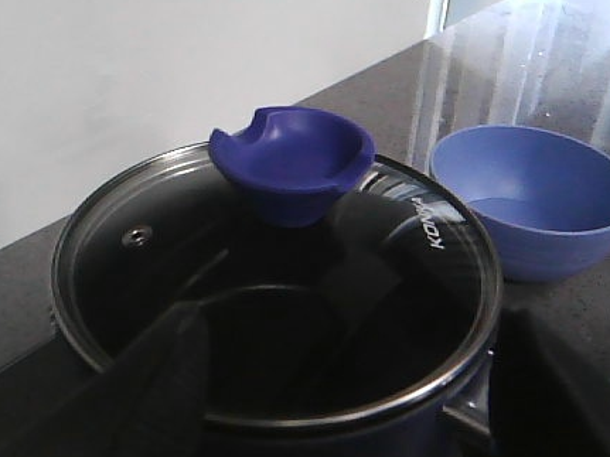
State the lateral offset of the steel-rimmed lid near [347, 317] with respect to the gripper tips. Report lengths in cm. Number only. Positive means right. -0.1
In the direction the gripper is pointing, how far off is the steel-rimmed lid near [347, 317]? Report lengths in cm. Number only. 10.8
